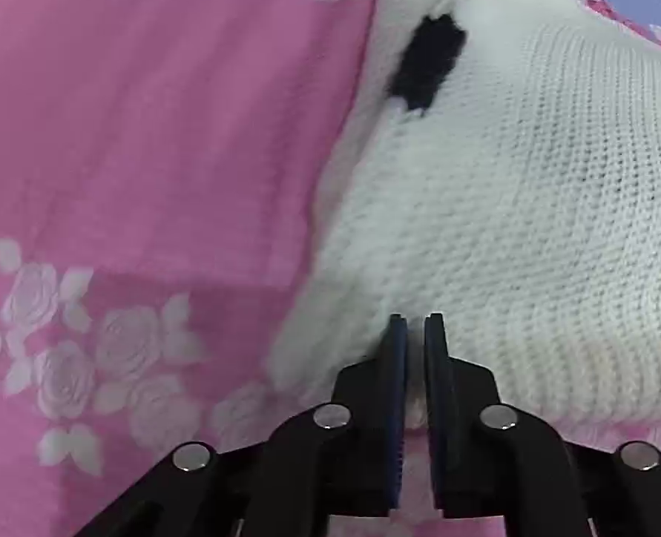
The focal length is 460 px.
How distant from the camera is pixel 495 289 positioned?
120 mm

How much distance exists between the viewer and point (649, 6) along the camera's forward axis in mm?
270

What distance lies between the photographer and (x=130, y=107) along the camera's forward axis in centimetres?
15.9

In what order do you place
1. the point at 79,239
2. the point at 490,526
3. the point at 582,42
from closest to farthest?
the point at 490,526 < the point at 79,239 < the point at 582,42

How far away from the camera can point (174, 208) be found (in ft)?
0.474

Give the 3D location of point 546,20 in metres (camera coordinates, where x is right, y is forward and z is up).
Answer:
(0.097, 0.171, 0.114)

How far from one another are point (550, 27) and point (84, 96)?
0.677ft

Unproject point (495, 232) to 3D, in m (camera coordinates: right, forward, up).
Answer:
(0.047, 0.124, 0.010)

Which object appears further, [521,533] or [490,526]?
[490,526]

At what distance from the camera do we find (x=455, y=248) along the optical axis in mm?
123

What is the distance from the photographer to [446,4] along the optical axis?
15.8 cm

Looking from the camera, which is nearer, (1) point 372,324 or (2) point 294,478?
(2) point 294,478

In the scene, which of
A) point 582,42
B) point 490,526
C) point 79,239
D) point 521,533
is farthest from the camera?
point 582,42

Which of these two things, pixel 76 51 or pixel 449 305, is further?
pixel 76 51

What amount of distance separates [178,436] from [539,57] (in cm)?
18.4

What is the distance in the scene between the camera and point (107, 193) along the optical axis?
0.143m

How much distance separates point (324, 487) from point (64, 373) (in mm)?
91

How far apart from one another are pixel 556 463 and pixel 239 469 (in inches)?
2.14

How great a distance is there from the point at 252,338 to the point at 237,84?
0.100 metres

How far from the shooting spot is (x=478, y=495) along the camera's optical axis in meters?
0.068

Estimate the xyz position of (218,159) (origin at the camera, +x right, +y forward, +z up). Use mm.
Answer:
(-40, 154, 37)

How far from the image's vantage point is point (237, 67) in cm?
17.3

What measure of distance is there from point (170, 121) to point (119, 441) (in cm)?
11.2
